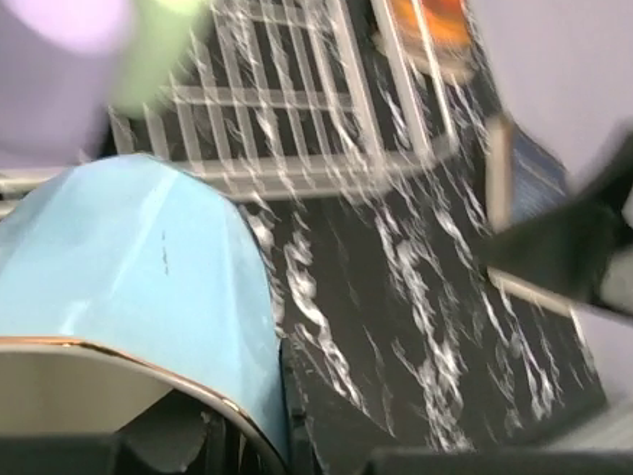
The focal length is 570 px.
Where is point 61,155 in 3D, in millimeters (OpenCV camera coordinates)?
(-156, -50, 336)

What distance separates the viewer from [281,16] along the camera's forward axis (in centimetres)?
58.6

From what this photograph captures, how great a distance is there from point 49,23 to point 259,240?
10.70 inches

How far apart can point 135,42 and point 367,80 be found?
1.126 ft

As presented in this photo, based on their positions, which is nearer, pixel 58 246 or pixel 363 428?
pixel 363 428

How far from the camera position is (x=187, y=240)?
0.446ft

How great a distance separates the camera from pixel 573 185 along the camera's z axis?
2.598 ft

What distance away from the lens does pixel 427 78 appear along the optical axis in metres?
0.698

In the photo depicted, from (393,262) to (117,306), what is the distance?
48.9cm

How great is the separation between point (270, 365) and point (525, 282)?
203mm

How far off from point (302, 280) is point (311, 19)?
28.8cm

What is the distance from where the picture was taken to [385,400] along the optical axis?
522 mm

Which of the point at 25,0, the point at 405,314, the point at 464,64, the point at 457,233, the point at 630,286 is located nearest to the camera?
the point at 630,286

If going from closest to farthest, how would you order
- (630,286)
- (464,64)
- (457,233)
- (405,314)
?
(630,286) → (405,314) → (457,233) → (464,64)

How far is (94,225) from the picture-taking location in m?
0.129

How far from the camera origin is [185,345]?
0.103 m

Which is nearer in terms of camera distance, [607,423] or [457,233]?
[457,233]

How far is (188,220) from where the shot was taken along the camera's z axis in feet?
0.473

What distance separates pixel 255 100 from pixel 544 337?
1.446ft

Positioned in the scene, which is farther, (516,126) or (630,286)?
(516,126)

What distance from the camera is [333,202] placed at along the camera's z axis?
0.555 metres

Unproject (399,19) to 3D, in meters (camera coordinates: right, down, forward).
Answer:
(0.094, -0.251, 0.674)

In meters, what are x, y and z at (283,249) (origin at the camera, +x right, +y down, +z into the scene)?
(-0.030, 0.011, 0.504)
